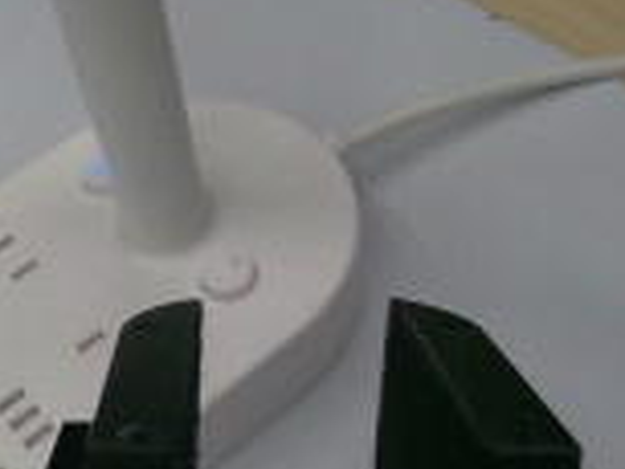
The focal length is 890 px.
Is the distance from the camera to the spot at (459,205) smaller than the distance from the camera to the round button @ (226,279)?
No
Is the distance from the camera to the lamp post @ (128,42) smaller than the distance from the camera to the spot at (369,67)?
Yes
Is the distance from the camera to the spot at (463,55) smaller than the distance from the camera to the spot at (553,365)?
No
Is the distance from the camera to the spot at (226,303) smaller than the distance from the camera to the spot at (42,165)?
Yes
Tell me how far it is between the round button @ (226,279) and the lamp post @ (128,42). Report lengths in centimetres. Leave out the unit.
6.6
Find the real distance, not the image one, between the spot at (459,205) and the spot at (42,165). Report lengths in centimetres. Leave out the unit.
12.5
